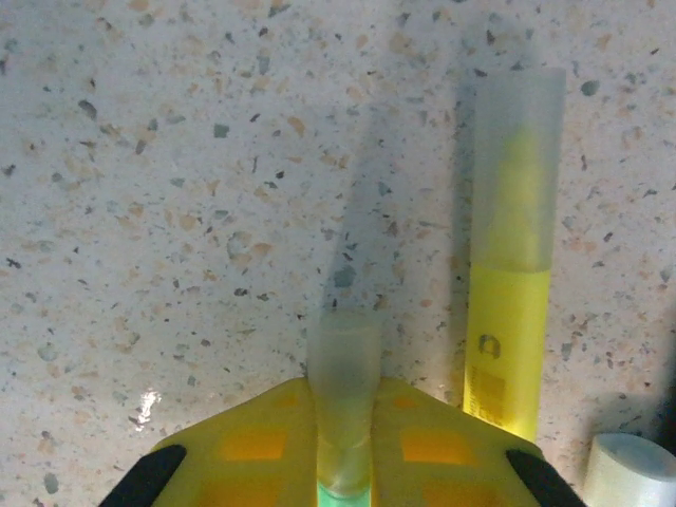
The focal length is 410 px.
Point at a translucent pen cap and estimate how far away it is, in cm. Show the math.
Position in the image: (520, 102)
Edge pixels: (509, 269), (522, 71)
Apparent size = √((522 − 509)² + (269 − 71)²) = 198 px
Real size ≈ 3.6 cm
Distance = focal length × real size / apparent size = 410 × 3.6 / 198 = 7.5 cm
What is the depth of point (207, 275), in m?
0.087
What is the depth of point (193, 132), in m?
0.081
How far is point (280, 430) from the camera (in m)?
0.069
